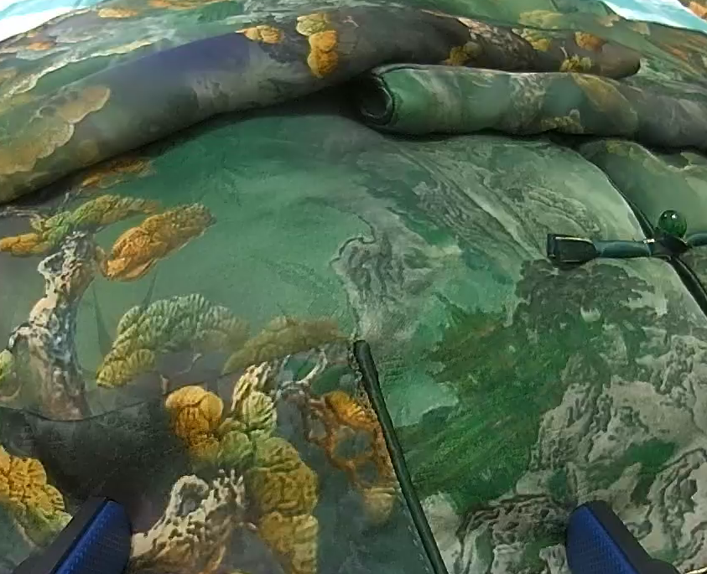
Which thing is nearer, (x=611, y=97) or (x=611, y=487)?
(x=611, y=487)

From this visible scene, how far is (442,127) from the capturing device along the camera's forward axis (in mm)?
171

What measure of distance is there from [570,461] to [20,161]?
0.607ft

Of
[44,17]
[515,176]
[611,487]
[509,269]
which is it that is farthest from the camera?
[44,17]

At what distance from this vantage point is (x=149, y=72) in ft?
0.514

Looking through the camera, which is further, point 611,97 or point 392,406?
point 611,97

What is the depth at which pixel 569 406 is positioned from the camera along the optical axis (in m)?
0.107

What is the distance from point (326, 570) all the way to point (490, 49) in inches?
7.18

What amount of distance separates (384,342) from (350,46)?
0.370 ft

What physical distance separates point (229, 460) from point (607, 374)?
8.8cm

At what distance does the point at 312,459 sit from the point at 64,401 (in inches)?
2.35

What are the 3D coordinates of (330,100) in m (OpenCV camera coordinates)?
(-0.008, -0.068, 0.179)

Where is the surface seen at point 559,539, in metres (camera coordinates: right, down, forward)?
(0.044, 0.051, 0.093)

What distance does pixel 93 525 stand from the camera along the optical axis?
79 millimetres

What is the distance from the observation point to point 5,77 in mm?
171

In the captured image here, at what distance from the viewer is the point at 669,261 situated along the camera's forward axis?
0.140 meters

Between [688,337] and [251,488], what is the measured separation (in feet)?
0.380

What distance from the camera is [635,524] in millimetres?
93

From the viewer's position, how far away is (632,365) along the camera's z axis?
11.2 cm

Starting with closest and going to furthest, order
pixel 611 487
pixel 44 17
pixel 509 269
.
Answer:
1. pixel 611 487
2. pixel 509 269
3. pixel 44 17

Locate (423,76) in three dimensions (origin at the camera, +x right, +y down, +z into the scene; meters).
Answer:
(0.024, -0.073, 0.168)

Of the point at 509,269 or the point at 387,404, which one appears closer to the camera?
the point at 387,404

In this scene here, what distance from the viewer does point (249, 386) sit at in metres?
0.107
